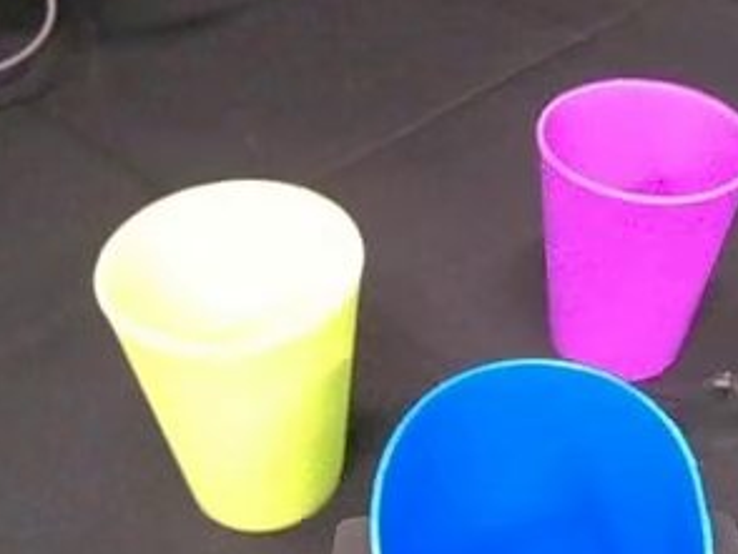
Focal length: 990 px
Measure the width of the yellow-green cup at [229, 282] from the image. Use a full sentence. Width-wise, the yellow-green cup at [229, 282] comes in at 5.7 centimetres.
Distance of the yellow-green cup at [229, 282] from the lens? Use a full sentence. In camera coordinates, the yellow-green cup at [229, 282] has a depth of 26.9 centimetres.
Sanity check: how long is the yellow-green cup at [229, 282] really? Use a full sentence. The physical length of the yellow-green cup at [229, 282] comes to roughly 9.1 centimetres.
